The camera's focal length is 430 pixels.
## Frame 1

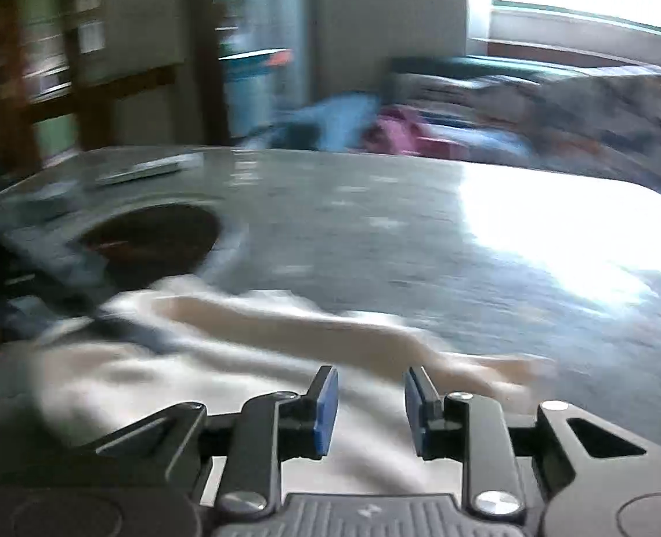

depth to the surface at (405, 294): 13.2 inches
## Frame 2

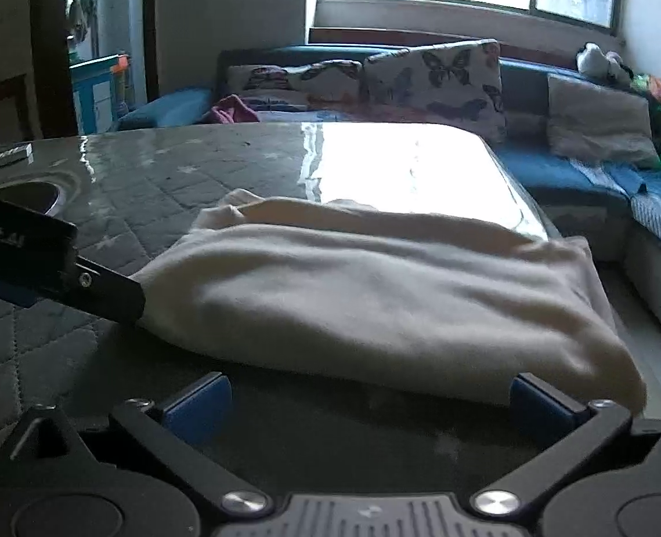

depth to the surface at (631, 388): 5.7 inches
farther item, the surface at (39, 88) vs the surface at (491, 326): the surface at (39, 88)
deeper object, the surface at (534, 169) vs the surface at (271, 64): the surface at (271, 64)
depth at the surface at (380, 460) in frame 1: 6.6 inches
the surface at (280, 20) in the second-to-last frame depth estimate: 145.3 inches
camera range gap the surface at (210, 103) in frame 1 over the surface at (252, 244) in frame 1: 78.7 inches
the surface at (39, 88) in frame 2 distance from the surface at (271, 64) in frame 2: 57.7 inches
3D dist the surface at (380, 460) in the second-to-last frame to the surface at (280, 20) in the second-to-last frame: 171.4 inches
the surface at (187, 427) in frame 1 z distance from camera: 3.2 inches
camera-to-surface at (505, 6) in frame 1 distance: 79.2 inches
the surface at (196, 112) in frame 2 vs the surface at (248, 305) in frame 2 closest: the surface at (248, 305) in frame 2
